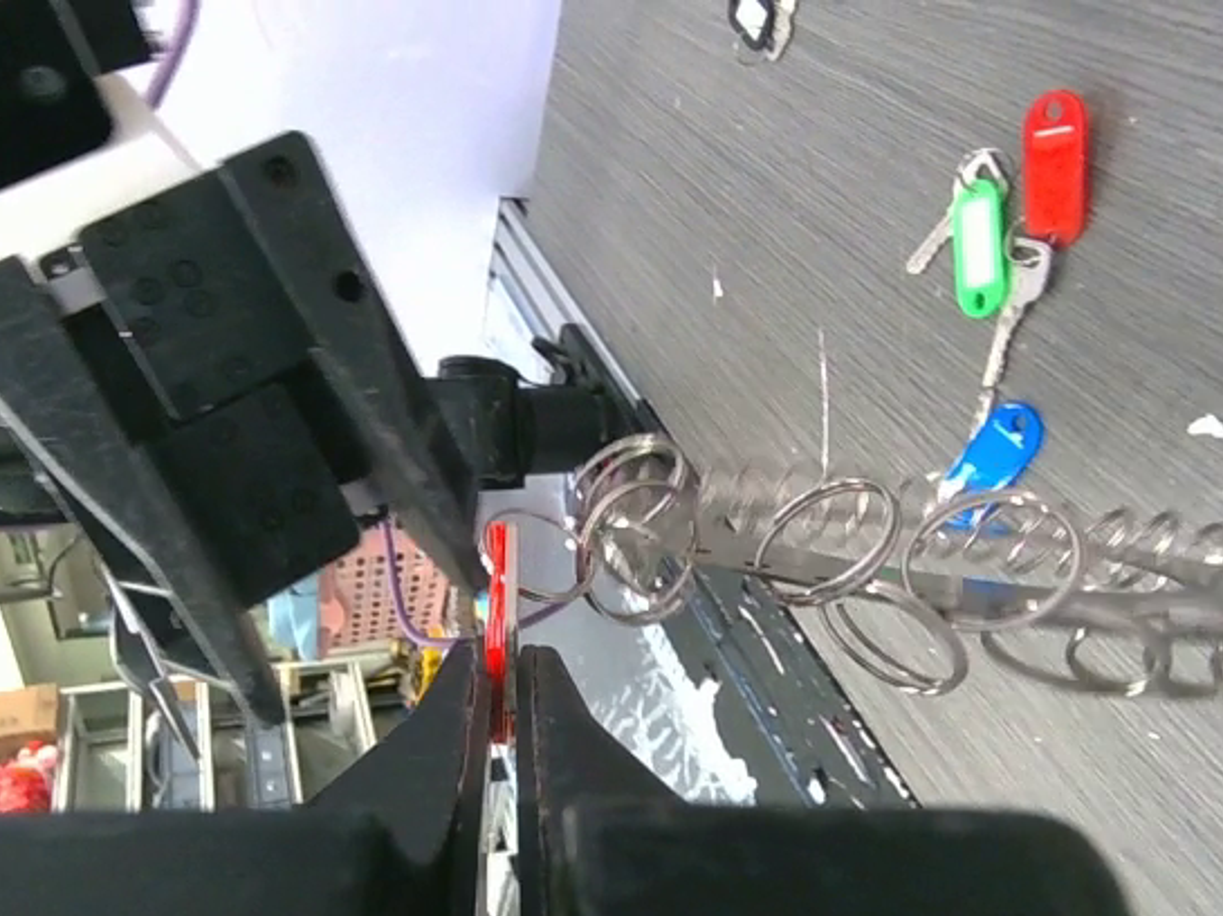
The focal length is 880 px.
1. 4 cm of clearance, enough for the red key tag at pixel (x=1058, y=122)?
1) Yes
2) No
1
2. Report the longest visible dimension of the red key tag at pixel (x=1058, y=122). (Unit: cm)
5 cm.
